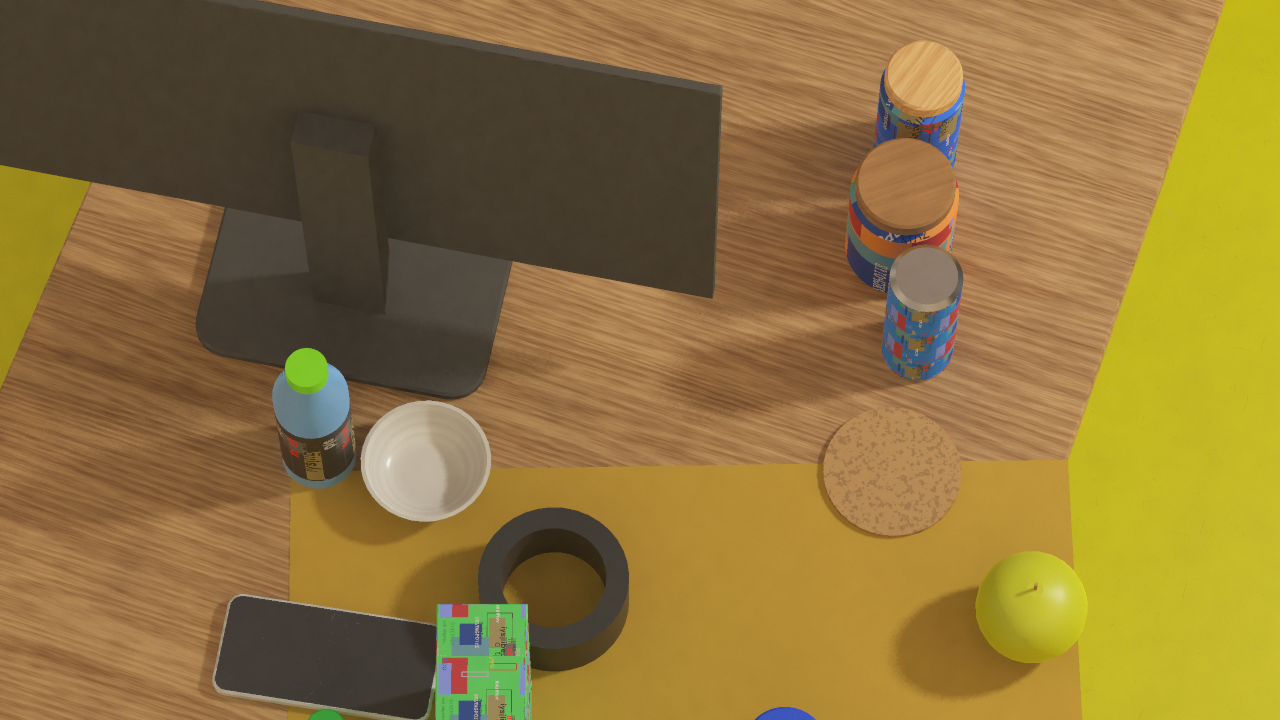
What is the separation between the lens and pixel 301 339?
3679 millimetres

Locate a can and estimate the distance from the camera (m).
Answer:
(921,312), 3.559 m

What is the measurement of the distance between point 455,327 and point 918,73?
15.41 inches

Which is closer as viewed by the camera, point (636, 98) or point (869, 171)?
point (636, 98)

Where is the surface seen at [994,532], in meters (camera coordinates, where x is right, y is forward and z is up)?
(0.259, 3.630, -0.126)

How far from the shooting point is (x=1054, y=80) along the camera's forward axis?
148.67 inches

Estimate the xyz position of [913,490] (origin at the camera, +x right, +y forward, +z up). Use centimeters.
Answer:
(20.0, 363.8, -9.6)

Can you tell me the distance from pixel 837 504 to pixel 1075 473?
85.8 cm

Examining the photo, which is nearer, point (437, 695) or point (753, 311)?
point (437, 695)

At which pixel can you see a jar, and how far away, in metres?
(922, 97), 3.615 metres

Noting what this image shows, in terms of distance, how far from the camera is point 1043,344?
369.0 centimetres

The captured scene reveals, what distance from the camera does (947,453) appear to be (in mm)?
3650

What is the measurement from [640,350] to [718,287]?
0.255 ft

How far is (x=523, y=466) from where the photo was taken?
3650mm

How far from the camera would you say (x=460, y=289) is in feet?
12.123

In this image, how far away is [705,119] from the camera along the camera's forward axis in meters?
3.338

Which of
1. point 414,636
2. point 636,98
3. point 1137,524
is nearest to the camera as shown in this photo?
point 636,98

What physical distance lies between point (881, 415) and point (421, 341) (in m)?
0.345

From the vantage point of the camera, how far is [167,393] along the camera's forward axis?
367.2cm
